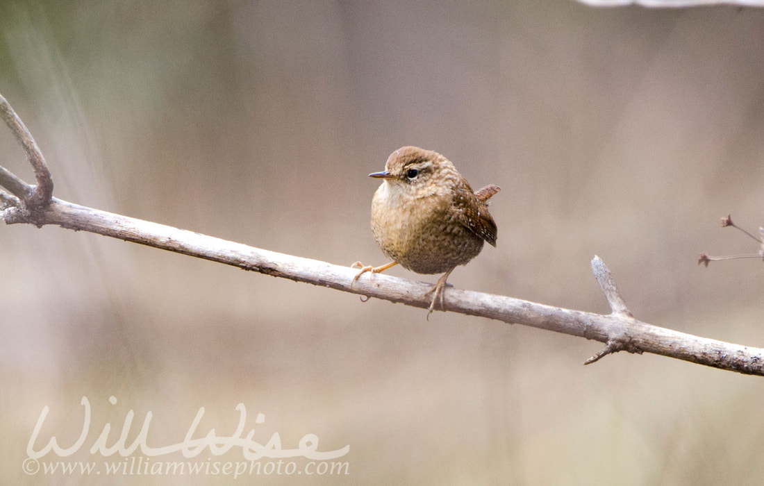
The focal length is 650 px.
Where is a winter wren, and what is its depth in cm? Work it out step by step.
Position in the image: (428, 217)
Opposite edges: (403, 146), (442, 307)
Apparent span = √((442 − 403)² + (307 − 146)²) = 166 px
Actual span ≈ 8.2 cm
Depth = focal length × actual span ÷ apparent span = 650 × 8.2 ÷ 166 = 32.1 cm
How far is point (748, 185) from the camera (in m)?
0.466
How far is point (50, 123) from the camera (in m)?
0.363
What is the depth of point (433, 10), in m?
0.461
